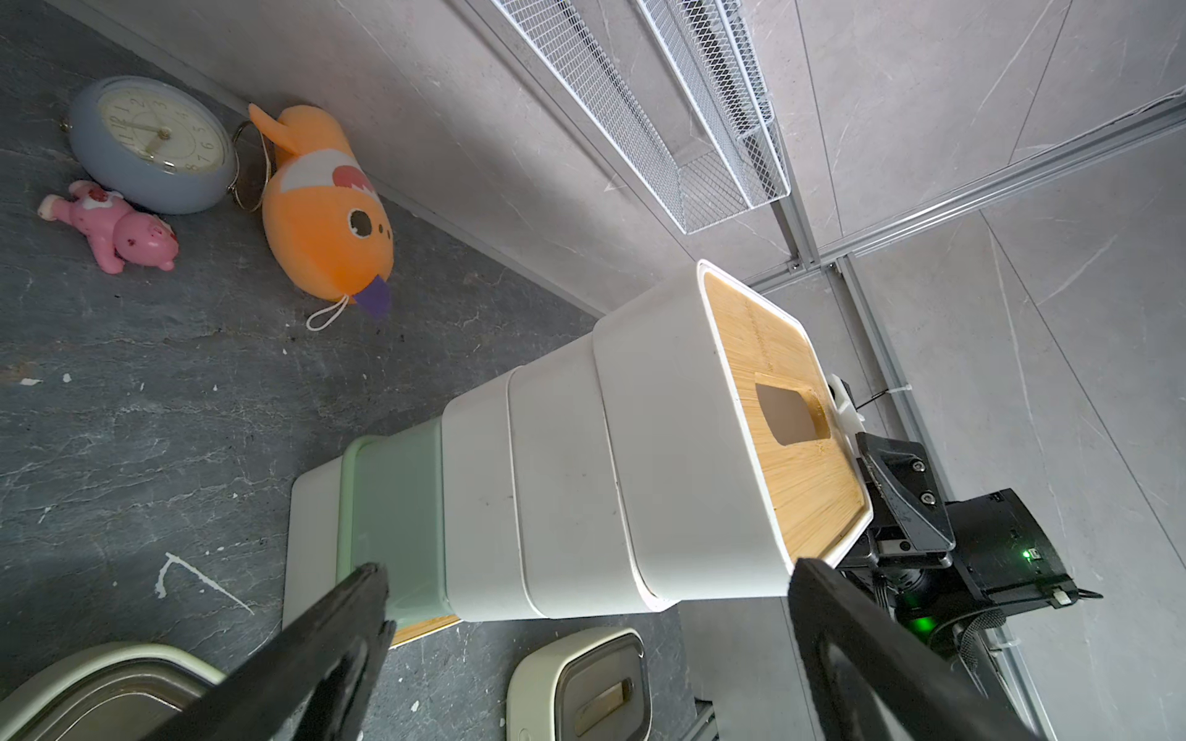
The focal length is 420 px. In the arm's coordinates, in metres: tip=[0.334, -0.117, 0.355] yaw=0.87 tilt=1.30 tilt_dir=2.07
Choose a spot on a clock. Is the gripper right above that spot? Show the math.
Clock: at (150, 142)
Going straight down, the gripper lands at: (189, 648)
Offset right in the image ≈ -0.155 m
Offset up in the image ≈ 0.275 m
Image right, in the arm's axes = (cos(yaw), sin(yaw)) = (cos(0.87), sin(0.87)) = (0.645, 0.764)
Image up, in the arm's axes = (-sin(yaw), cos(yaw)) = (-0.764, 0.645)
Move = offset right × image right + offset up × image up = -0.155 × (0.645, 0.764) + 0.275 × (-0.764, 0.645) = (-0.310, 0.059) m
Goal = tip + move = (0.334, -0.117) + (-0.310, 0.059) = (0.024, -0.058) m
Distance to move = √((-0.310)² + 0.059²) = 0.316 m
Lined up (within 0.02 m)? 0.316 ≥ 0.02, so no
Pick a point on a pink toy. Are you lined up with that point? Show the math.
Pink toy: at (130, 233)
Going straight down, the gripper lands at: (189, 648)
Offset right in the image ≈ -0.133 m
Offset up in the image ≈ 0.219 m
Image right, in the arm's axes = (cos(yaw), sin(yaw)) = (cos(0.87), sin(0.87)) = (0.645, 0.764)
Image up, in the arm's axes = (-sin(yaw), cos(yaw)) = (-0.764, 0.645)
Move = offset right × image right + offset up × image up = -0.133 × (0.645, 0.764) + 0.219 × (-0.764, 0.645) = (-0.253, 0.040) m
Goal = tip + move = (0.334, -0.117) + (-0.253, 0.040) = (0.081, -0.077) m
Distance to move = √((-0.253)² + 0.040²) = 0.256 m
Lined up (within 0.02 m)? 0.256 ≥ 0.02, so no
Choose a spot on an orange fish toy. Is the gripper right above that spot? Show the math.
Orange fish toy: at (327, 225)
Going straight down, the gripper lands at: (189, 648)
Offset right in the image ≈ -0.047 m (as if seen from straight overhead; perspective puts the point's pixel right of the landing spot)
Offset up in the image ≈ 0.268 m
Image right, in the arm's axes = (cos(yaw), sin(yaw)) = (cos(0.87), sin(0.87)) = (0.645, 0.764)
Image up, in the arm's axes = (-sin(yaw), cos(yaw)) = (-0.764, 0.645)
Move = offset right × image right + offset up × image up = -0.047 × (0.645, 0.764) + 0.268 × (-0.764, 0.645) = (-0.235, 0.137) m
Goal = tip + move = (0.334, -0.117) + (-0.235, 0.137) = (0.099, 0.020) m
Distance to move = √((-0.235)² + 0.137²) = 0.272 m
Lined up (within 0.02 m)? 0.272 ≥ 0.02, so no
